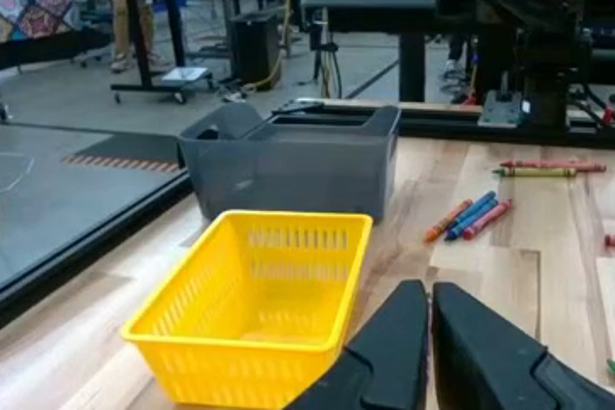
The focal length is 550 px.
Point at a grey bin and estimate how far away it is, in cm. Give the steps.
Position in the image: (267, 164)
Endpoints: (185, 161), (393, 163)
Size in pixels = √((393 - 185)² + (163 - 161)²) = 208 px
Real size ≈ 18.8 cm
Depth = focal length · real size / size in pixels = 550 · 18.8 / 208 = 49.7 cm
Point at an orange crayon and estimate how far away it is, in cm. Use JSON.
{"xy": [445, 223], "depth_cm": 50.3}
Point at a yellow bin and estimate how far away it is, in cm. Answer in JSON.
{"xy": [203, 347], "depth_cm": 27.4}
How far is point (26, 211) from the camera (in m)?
2.557
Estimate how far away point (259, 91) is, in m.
4.265
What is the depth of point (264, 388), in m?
0.290
